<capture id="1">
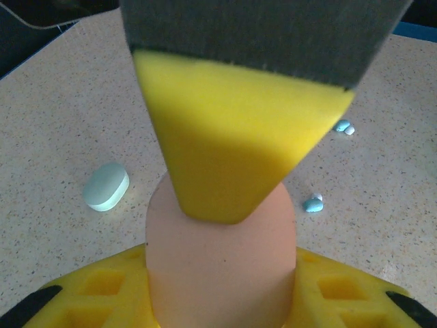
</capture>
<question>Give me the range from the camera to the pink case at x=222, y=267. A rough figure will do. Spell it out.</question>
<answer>seven centimetres</answer>
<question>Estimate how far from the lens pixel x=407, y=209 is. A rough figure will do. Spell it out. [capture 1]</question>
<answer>thirty centimetres</answer>
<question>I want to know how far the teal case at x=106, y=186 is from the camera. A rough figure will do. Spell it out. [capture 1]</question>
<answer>thirty-one centimetres</answer>
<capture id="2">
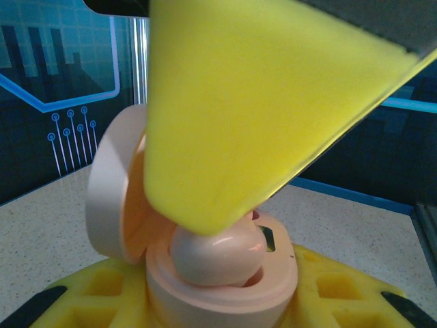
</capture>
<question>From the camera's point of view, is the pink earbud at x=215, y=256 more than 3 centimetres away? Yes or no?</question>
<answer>yes</answer>
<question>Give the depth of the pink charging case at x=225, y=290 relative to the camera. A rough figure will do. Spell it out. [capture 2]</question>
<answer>six centimetres</answer>
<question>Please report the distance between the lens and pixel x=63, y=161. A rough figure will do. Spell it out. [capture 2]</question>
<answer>sixty-one centimetres</answer>
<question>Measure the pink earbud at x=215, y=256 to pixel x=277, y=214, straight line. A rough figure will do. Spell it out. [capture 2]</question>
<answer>forty-eight centimetres</answer>
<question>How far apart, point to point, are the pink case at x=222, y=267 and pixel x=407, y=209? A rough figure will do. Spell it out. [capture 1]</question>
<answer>thirty-two centimetres</answer>
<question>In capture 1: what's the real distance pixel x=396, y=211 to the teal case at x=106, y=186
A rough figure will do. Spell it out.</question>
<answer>thirty-four centimetres</answer>
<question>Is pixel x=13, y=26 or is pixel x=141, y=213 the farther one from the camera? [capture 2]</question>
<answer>pixel x=13, y=26</answer>
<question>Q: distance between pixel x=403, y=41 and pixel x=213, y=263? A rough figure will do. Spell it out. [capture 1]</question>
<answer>fifty-seven centimetres</answer>
